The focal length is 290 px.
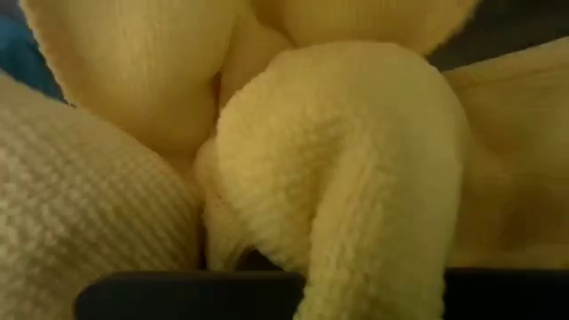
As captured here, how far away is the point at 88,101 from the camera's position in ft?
0.284

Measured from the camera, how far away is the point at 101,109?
0.284 ft

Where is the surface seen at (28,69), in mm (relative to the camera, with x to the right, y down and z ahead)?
(-172, -62, 189)

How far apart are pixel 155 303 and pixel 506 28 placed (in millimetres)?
182

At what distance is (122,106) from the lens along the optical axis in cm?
8.4

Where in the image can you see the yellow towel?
(356, 253)

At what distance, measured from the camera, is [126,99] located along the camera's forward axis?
83mm

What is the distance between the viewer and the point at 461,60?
144mm

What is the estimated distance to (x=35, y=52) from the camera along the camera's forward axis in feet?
0.631

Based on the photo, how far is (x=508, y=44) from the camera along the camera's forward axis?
13.9cm

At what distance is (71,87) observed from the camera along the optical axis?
85 mm

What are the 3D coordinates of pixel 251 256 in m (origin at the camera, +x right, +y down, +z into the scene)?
(-0.008, 0.020, 0.062)
